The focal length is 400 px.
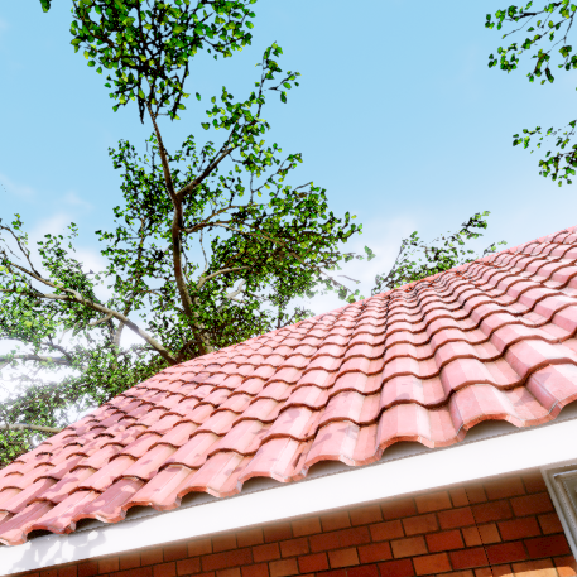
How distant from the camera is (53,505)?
3.75 metres

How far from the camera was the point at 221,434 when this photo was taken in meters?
3.85

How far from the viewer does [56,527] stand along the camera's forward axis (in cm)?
315

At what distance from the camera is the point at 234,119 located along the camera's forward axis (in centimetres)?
865

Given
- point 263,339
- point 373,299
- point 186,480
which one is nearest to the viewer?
point 186,480

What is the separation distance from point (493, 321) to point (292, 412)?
2.08 m

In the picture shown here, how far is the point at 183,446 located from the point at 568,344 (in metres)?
3.35

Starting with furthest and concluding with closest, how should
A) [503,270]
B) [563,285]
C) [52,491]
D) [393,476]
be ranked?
[503,270] → [563,285] → [52,491] → [393,476]

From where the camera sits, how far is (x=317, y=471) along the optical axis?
2.57 m

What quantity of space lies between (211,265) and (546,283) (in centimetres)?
1342

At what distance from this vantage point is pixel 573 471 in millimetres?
2447

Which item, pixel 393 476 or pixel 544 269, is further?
pixel 544 269

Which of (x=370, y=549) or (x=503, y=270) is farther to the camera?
(x=503, y=270)

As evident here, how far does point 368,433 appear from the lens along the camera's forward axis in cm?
275

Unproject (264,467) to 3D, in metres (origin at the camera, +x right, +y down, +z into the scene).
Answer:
(-0.16, 1.22, 2.62)

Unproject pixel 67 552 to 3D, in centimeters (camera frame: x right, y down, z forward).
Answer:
(-173, 209, 307)

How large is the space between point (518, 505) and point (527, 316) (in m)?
1.92

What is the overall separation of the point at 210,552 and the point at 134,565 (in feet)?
2.64

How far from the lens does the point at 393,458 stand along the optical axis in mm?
2367

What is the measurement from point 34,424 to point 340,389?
26087 mm

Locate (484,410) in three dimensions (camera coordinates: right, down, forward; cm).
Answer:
(112, 71, 221)

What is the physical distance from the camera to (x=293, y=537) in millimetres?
3014

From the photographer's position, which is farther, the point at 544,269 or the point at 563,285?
the point at 544,269
